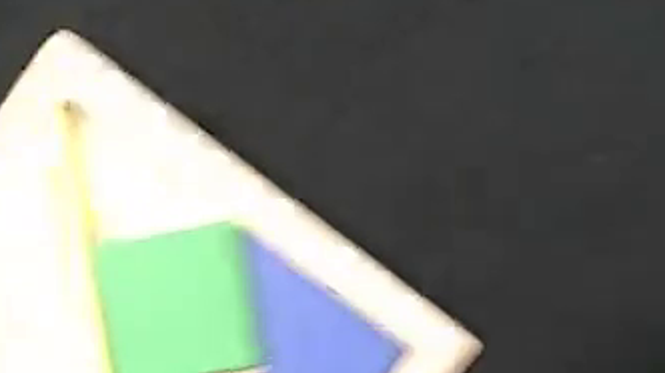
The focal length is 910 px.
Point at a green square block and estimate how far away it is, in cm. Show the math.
Position in the image: (171, 287)
Edge pixels: (104, 318), (249, 293)
Span in the image = √((249 - 104)² + (318 - 293)²) = 147 px
Actual span ≈ 3.6 cm
Distance from the camera = focal length · actual span / span in the image = 910 · 3.6 / 147 = 22.3 cm
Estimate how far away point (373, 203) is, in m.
0.23
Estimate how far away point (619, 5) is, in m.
0.22
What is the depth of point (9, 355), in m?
0.22
